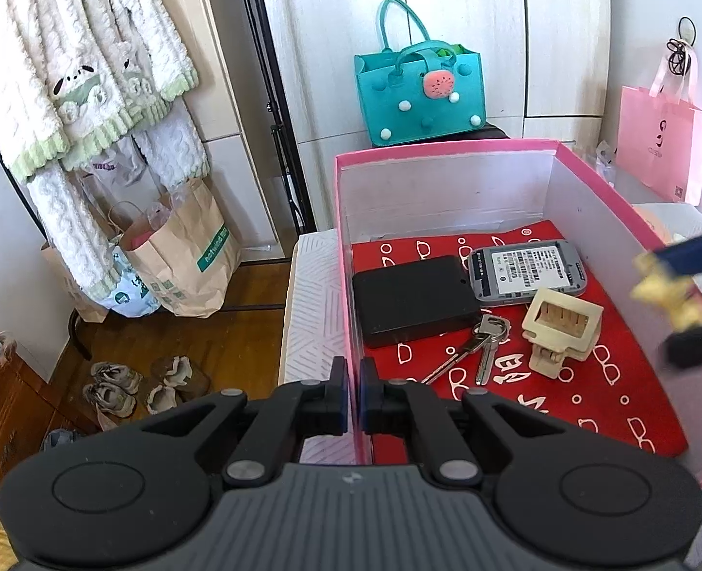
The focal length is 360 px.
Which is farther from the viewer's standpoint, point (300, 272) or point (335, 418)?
point (300, 272)

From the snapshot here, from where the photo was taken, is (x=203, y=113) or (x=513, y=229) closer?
(x=513, y=229)

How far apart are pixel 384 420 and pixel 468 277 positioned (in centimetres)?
21.9

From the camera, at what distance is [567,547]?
37mm

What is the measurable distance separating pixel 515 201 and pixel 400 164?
12.2 cm

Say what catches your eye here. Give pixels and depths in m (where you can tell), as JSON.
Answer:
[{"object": "pink bag", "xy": [659, 136]}, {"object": "white quilted bed", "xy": [310, 292], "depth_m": 0.321}, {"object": "pink box", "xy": [447, 148], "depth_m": 0.285}, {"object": "yellow star hair clip", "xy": [659, 286]}, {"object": "label", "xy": [527, 272], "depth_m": 0.276}, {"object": "black case", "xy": [412, 299], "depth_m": 0.274}]

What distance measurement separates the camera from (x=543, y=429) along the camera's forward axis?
0.071 metres

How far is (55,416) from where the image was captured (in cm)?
68.5

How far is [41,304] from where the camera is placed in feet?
3.294

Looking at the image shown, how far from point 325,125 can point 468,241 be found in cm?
78.3

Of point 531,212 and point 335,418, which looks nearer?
point 335,418

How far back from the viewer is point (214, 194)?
120.3cm

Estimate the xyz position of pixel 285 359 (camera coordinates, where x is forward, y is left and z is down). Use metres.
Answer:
(0.276, 0.051, 0.058)

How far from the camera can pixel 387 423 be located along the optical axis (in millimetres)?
101

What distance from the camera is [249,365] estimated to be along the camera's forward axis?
109.2 cm

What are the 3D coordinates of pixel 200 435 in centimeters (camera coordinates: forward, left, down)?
(6.8, 3.2, 3.2)

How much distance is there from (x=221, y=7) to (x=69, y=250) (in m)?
0.826

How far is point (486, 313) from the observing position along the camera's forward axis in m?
0.273
